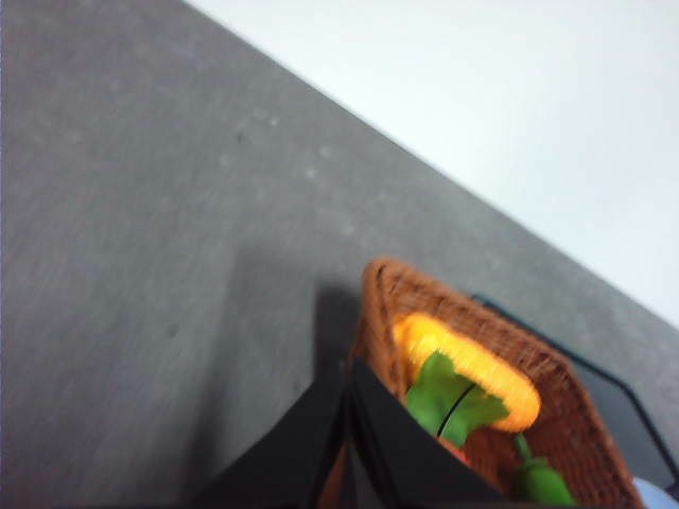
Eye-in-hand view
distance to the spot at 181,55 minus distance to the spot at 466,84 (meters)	-0.23
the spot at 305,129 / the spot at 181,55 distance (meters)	0.15
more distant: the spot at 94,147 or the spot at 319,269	spot at 319,269
